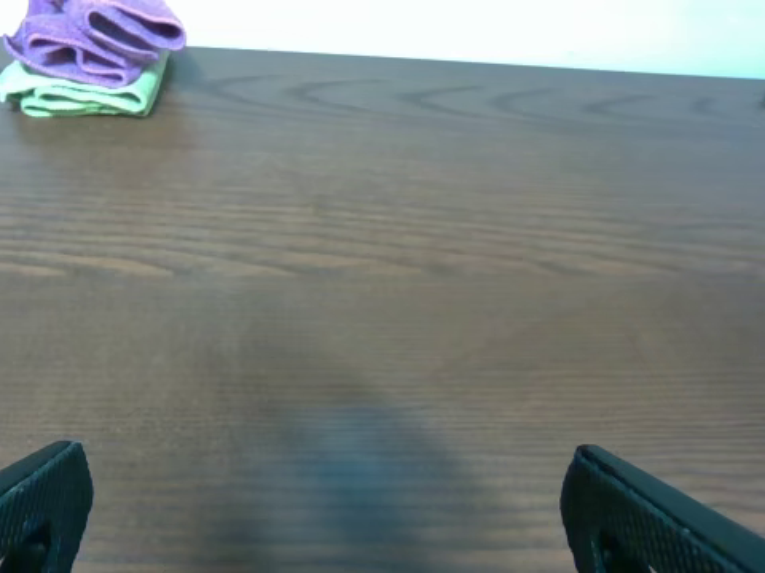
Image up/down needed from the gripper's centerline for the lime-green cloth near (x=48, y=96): up
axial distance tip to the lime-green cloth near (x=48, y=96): 14.6 inches
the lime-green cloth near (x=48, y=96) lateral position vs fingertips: 8.7 inches to the left
